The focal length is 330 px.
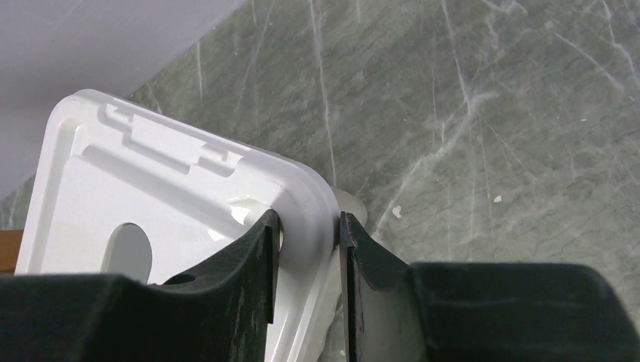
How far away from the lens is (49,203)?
206 mm

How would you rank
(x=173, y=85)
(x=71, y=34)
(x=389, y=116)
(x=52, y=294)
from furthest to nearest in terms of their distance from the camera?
(x=173, y=85) > (x=71, y=34) > (x=389, y=116) > (x=52, y=294)

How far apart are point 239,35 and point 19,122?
0.984ft

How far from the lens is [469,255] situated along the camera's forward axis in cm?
25.1

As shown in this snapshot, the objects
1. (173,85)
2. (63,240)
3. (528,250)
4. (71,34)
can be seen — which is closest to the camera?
(63,240)

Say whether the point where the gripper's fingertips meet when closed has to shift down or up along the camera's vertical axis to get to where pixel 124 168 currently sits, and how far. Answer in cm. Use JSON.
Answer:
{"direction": "up", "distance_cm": 2.5}

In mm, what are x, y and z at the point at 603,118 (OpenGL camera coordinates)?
(184, 40, -214)

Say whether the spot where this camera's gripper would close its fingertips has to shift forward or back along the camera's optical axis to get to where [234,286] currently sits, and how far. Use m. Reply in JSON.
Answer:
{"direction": "back", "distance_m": 0.079}

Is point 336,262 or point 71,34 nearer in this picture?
point 336,262

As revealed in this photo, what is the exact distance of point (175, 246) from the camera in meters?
0.163

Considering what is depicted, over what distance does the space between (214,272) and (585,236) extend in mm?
248

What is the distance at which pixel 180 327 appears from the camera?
50mm

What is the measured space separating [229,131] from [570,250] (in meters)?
0.314

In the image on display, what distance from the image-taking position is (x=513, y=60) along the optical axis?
0.773ft

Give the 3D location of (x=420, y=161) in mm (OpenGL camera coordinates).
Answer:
(77, 15, -265)

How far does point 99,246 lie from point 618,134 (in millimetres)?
332

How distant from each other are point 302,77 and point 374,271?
0.262 m

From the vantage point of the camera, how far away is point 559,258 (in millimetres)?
227

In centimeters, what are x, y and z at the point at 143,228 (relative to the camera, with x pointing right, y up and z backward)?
(-9.7, -2.6, -17.3)

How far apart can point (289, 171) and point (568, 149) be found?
0.657 feet

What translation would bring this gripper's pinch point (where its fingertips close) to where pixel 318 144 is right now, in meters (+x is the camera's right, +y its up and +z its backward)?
(-0.001, 0.051, -0.154)

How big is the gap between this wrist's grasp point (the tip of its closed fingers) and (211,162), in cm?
5.7

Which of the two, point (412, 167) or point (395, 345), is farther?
point (412, 167)

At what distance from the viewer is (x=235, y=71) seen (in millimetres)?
341

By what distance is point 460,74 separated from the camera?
25.1cm

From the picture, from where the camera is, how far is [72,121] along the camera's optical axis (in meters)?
0.198

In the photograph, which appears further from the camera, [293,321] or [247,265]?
[293,321]
